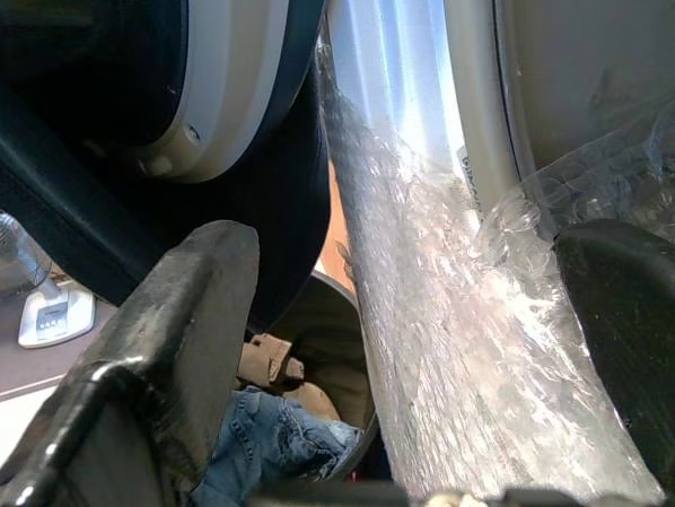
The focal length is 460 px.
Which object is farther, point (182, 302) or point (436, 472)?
point (436, 472)

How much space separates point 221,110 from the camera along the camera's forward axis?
0.199 m

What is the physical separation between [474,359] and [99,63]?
18.3 centimetres

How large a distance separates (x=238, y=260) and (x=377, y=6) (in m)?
0.116

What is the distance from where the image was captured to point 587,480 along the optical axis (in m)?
0.094

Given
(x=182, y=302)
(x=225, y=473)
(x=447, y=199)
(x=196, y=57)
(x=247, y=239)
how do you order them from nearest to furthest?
(x=182, y=302) → (x=247, y=239) → (x=447, y=199) → (x=196, y=57) → (x=225, y=473)

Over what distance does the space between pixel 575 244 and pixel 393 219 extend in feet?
0.286

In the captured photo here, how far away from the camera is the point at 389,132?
0.166m

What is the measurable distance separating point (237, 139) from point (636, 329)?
191 mm

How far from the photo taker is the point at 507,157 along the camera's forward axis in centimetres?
11.5

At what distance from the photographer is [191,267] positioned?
69mm

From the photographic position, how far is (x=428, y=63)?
5.67 inches

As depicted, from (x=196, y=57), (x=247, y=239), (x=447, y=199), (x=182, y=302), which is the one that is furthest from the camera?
(x=196, y=57)

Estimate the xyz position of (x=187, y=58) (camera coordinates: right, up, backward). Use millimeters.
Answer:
(-61, 80, -186)

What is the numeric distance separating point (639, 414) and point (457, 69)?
0.093 m

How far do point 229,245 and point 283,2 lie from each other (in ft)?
0.369

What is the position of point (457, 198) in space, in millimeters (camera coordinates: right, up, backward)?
(36, 17, -135)

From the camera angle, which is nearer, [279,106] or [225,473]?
[279,106]

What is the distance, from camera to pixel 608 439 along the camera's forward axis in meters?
0.092

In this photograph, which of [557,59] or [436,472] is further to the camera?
[436,472]

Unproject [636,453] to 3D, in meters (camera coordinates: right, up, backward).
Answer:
(0.055, -0.037, -0.083)

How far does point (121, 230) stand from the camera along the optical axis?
0.624 feet

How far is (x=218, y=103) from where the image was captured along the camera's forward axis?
19.7 centimetres
